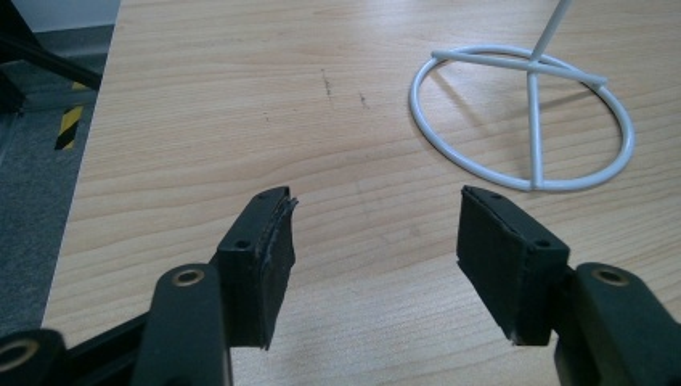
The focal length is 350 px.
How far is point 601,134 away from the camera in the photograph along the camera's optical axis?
0.705 ft

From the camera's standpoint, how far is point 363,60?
25.7cm

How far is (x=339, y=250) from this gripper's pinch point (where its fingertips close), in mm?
62

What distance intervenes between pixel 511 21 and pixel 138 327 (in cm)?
33.9

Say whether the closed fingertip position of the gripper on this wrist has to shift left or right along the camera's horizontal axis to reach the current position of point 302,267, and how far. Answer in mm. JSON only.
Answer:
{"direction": "left", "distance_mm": 27}

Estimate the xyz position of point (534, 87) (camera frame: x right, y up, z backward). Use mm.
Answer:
(113, 62, -203)

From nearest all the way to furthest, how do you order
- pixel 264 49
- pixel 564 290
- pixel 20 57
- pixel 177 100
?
pixel 564 290 → pixel 177 100 → pixel 264 49 → pixel 20 57

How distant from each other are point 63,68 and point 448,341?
52.89 inches

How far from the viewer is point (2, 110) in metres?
1.100

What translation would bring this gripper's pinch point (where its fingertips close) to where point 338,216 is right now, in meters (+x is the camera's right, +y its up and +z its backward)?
(-0.011, -0.010, -0.066)

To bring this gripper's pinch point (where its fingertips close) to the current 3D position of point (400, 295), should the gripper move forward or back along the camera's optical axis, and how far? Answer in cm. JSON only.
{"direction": "forward", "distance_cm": 4.3}

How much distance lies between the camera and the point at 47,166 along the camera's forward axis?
1.003m

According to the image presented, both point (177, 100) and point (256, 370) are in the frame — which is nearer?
point (256, 370)

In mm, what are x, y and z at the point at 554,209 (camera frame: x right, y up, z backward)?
(112, -9, -182)

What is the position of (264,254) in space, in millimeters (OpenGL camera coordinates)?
(-17, -13, -75)

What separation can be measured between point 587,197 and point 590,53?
14.9 centimetres

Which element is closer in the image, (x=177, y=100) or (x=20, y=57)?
(x=177, y=100)

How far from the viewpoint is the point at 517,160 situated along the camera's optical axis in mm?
202

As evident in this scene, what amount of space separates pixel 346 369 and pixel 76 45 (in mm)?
1574

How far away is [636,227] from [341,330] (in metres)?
0.159

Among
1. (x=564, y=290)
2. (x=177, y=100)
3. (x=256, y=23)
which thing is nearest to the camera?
(x=564, y=290)

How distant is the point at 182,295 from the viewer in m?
0.062

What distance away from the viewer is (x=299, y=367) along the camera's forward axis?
0.137 meters

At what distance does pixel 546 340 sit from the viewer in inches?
3.03

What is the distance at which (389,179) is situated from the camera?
0.631 feet

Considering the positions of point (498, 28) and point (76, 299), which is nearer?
point (76, 299)

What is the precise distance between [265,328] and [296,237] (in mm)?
96
